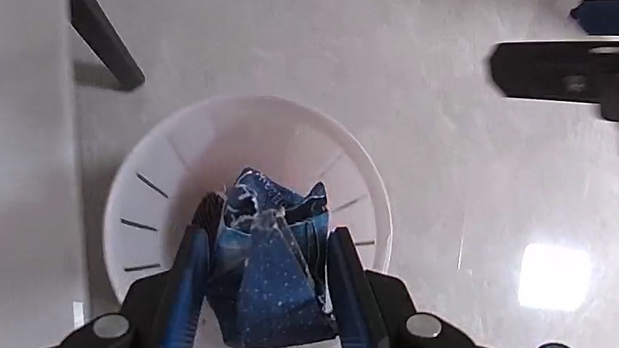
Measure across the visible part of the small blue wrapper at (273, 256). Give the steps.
Real size ≈ 2.9 cm
Endpoints: (212, 261), (324, 253)
Size in pixels = √((324 - 212)² + (261 - 253)²) = 112 px
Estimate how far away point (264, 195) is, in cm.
11.8
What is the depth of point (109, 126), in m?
0.907
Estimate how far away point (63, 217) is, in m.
0.154
